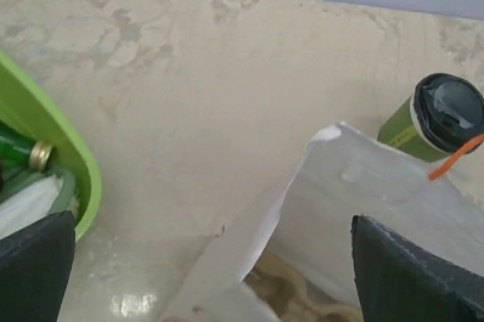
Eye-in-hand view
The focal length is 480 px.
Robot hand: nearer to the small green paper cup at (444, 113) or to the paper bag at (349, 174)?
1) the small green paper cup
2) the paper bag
2) the paper bag
